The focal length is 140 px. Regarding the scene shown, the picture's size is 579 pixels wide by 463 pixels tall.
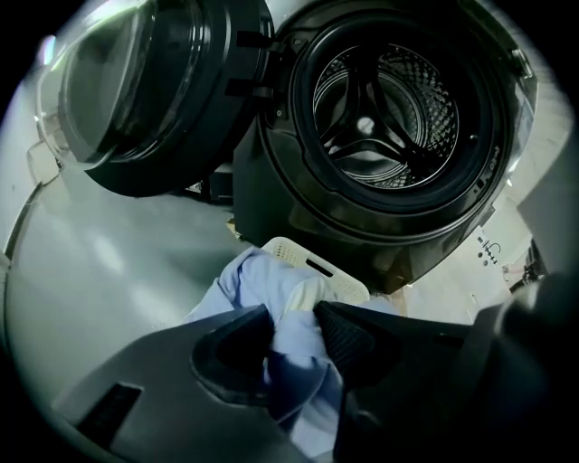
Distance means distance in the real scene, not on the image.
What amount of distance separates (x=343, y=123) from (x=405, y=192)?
465mm

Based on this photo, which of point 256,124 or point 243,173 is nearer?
point 256,124

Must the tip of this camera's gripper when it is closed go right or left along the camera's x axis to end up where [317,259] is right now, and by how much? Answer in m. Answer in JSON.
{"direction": "right", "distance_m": 0.054}

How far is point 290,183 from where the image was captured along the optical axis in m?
0.274

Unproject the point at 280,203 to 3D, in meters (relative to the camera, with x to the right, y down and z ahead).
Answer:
(-0.023, -0.070, 0.315)

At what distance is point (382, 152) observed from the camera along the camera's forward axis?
19.17 inches

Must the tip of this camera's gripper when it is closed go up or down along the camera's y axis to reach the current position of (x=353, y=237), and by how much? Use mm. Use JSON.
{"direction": "up", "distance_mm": 43}

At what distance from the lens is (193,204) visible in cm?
55.1

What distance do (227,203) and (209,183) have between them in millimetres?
126

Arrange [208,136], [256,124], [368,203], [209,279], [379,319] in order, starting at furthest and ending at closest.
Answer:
[209,279] → [368,203] → [256,124] → [208,136] → [379,319]

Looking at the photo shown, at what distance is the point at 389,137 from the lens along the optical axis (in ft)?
1.432

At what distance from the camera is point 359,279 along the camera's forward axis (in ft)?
1.322

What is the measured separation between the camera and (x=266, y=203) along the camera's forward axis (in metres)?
0.330

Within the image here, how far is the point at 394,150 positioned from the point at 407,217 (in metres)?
0.451

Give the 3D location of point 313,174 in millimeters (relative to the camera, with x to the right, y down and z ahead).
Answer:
(45, -116, 254)

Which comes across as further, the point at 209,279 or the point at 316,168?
the point at 209,279

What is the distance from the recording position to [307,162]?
9.59 inches

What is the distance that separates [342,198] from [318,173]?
0.070 meters

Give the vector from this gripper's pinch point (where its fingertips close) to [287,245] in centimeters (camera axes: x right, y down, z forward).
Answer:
(-1.6, -2.3, 21.3)

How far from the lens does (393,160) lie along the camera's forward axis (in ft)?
1.592

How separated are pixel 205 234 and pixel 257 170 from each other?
0.333 m

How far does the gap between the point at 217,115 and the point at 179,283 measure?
0.419 metres

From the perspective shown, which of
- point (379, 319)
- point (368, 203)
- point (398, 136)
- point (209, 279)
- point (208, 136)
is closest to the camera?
point (379, 319)

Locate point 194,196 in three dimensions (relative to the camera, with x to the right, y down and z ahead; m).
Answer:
(-0.484, -0.182, 0.589)

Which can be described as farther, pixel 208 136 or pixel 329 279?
pixel 329 279

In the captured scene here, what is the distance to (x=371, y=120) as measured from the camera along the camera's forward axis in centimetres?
43.2

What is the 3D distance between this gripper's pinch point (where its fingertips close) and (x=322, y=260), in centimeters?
20.3
